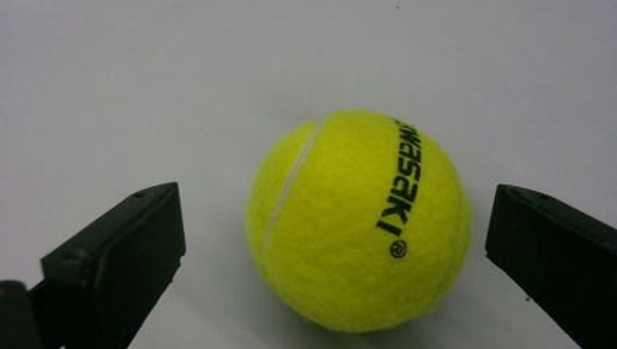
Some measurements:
The distance from the camera to the spot at pixel (371, 42) is 7.2 inches.
The distance from the camera to the tennis ball located at (360, 218) is 2.9 inches.
The distance from the camera to the spot at pixel (333, 271) is 3.0 inches.
The distance from the camera to the spot at pixel (467, 109) is 6.3 inches.
The distance from the camera to the spot at pixel (332, 255) is 2.9 inches.
The distance from the camera to the spot at pixel (22, 162) is 6.1 inches.
In this image, the depth of the spot at pixel (165, 261) is roughly 3.0 inches.
